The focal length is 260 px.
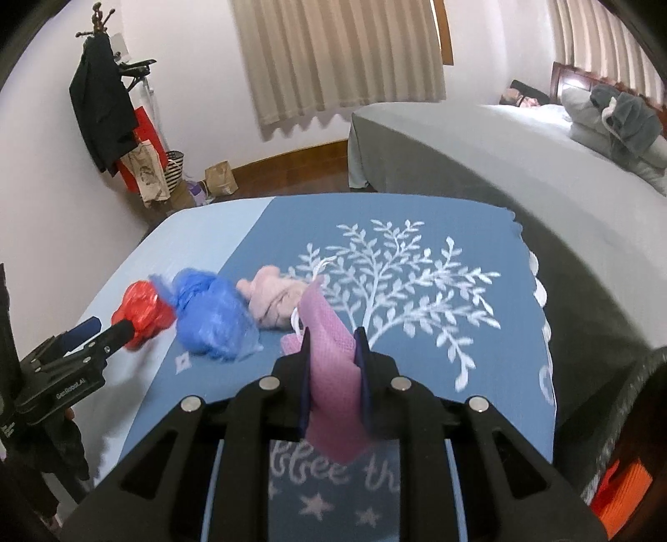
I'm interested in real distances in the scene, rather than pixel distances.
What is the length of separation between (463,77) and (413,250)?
2.519 meters

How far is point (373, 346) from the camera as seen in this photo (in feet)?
0.565

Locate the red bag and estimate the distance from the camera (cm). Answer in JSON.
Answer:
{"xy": [144, 312], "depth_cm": 18.9}

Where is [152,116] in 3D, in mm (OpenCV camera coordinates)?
(-1393, -1196, 1286)

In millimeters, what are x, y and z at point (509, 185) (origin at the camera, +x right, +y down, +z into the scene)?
(383, -193, 441)

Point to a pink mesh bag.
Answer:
(334, 375)

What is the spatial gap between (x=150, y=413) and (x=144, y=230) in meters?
1.696

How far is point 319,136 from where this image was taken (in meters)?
1.848

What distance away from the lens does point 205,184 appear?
185.3 centimetres

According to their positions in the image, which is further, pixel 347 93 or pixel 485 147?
pixel 347 93

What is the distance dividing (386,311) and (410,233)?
0.105m

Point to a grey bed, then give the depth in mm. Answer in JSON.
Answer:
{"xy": [500, 167], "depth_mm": 487}

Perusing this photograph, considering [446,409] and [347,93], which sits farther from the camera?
[347,93]

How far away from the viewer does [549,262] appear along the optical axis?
348mm

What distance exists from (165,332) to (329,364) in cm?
20.3

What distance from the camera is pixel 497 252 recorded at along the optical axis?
0.216m

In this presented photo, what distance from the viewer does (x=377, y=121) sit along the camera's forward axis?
1.055m

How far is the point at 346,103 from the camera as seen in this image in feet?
5.421

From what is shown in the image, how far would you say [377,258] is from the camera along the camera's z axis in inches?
9.32

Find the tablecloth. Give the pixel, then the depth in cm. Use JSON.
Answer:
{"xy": [416, 291], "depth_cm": 20.1}

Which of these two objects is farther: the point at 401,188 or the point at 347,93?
the point at 347,93
